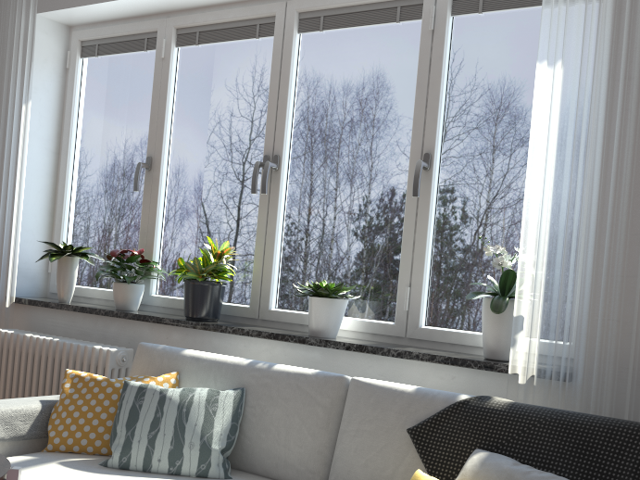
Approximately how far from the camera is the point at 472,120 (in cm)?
326

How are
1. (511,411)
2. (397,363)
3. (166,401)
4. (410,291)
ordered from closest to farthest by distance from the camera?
(511,411), (166,401), (397,363), (410,291)

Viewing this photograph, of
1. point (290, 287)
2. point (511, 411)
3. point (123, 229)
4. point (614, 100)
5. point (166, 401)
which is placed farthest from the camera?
point (123, 229)

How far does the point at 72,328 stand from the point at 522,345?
2365 millimetres

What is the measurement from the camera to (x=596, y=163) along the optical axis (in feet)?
8.66

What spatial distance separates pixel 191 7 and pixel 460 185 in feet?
5.70

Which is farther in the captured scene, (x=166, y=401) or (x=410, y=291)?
(x=410, y=291)

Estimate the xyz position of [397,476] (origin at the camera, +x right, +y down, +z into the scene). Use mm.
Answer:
(245, 746, 2548)

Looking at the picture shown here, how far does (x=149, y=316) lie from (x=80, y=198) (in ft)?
3.63

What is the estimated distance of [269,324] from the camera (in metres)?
3.69

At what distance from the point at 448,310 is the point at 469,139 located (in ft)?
2.24

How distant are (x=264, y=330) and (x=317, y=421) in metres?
0.73

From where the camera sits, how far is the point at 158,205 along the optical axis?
4.15m

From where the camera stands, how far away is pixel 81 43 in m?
4.61

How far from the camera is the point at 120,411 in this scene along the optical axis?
288 cm

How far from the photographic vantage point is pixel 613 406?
254cm

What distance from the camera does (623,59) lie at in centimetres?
262

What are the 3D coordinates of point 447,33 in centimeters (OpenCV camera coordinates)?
(51, -82, 333)

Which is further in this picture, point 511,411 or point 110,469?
point 110,469

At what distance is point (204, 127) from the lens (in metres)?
4.07

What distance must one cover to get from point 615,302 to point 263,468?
1.31 metres

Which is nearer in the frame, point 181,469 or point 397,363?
point 181,469

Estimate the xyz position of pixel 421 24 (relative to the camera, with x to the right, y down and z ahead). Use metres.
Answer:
(0.41, -0.87, 3.39)
